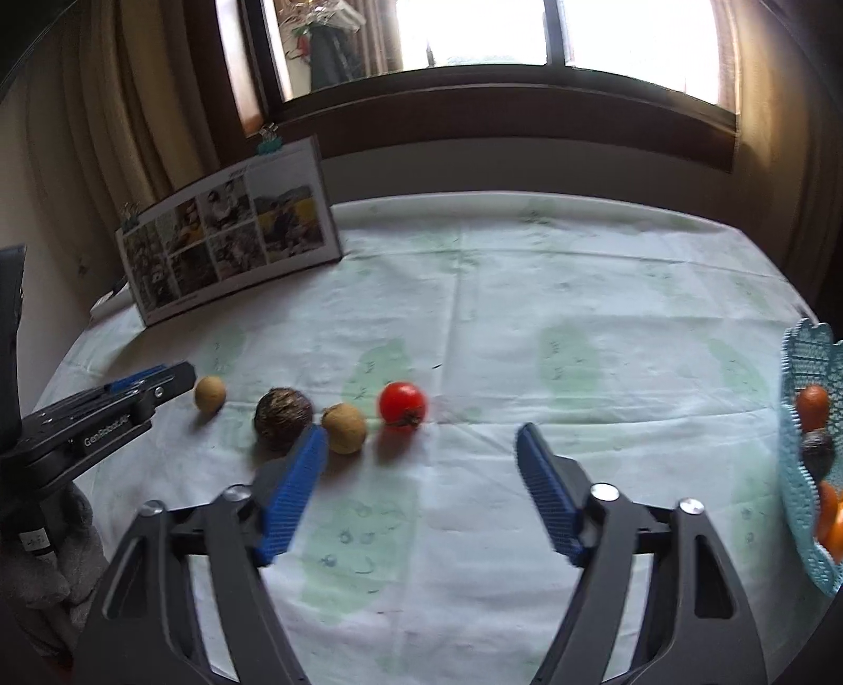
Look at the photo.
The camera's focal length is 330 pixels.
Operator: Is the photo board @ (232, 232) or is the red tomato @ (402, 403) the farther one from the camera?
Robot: The photo board
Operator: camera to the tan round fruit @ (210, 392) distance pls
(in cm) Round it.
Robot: 20 centimeters
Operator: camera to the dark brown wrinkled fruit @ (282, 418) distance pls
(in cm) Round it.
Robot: 17 centimeters
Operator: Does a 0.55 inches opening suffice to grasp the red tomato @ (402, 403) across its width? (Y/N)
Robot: N
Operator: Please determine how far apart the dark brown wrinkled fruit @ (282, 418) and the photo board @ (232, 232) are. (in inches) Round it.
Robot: 10 inches
